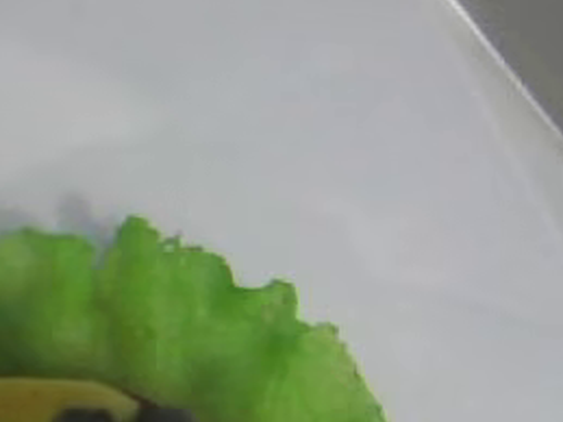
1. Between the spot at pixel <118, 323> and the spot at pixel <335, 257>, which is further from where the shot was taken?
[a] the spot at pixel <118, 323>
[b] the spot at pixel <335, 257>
[b] the spot at pixel <335, 257>
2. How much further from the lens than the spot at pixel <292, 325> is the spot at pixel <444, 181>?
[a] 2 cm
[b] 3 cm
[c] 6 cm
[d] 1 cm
[b] 3 cm
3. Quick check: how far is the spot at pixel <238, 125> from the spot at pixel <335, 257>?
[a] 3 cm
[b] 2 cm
[a] 3 cm
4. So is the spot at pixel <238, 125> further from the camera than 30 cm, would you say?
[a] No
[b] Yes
[a] No
